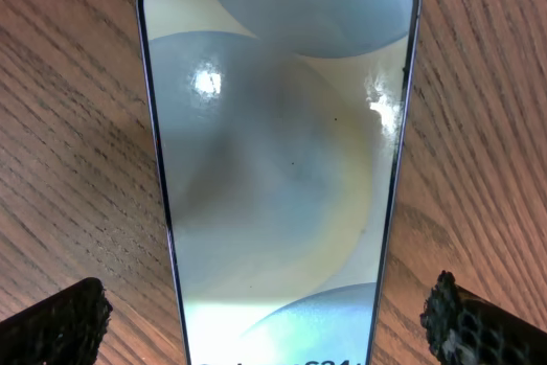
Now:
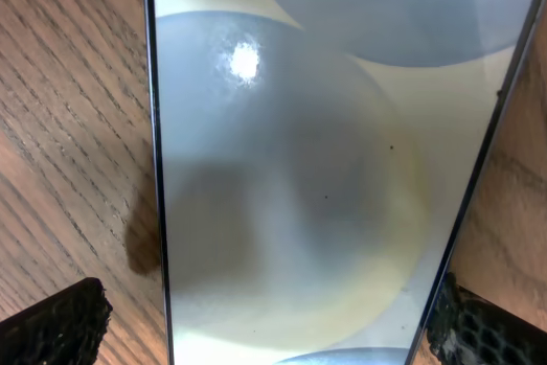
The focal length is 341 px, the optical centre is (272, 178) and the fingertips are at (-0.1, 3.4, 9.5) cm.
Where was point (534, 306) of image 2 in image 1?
[409, 226]
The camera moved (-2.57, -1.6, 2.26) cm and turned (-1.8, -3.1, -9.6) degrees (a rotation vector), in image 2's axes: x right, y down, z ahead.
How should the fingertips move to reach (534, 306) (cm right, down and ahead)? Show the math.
Same point in image 1: (409, 226)
Lens distortion: small
Without the rotation = (409, 226) rotated by (1.8, 3.1, 9.6) degrees = (421, 240)
Shift in x = 421 - 534 = -113 px
Pixels from centre = 421 - 272 = 149 px
Depth = (focal length * move right - pixels from centre * move ahead) / shift = (341 * (-2.57) - 149 * 2.26) / (-113) = (-876.37 - 336.74) / (-113) = -1213.11 / (-113) = 10.7 cm
Right of the camera ≈ 8.4 cm
Down from the camera ≈ 4.1 cm
Offset = (right, down, depth) - fingertips = (8.4, 4.1, 10.7) - (-0.1, 3.4, 9.5) = (8.5, 0.7, 1.2) cm
Would the fingertips close on that exact spot? no
